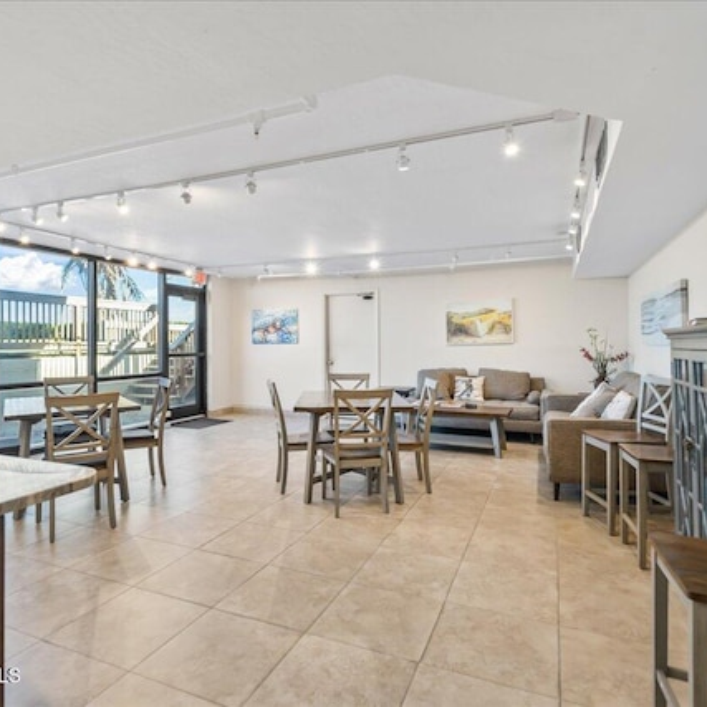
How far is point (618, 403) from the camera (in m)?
3.953
